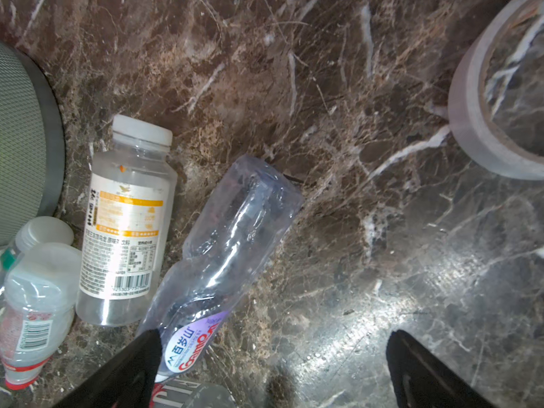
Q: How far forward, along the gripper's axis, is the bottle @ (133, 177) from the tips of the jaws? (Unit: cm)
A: 9.3
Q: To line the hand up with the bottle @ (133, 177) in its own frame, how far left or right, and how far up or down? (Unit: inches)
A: left by 3.8, up by 1.4
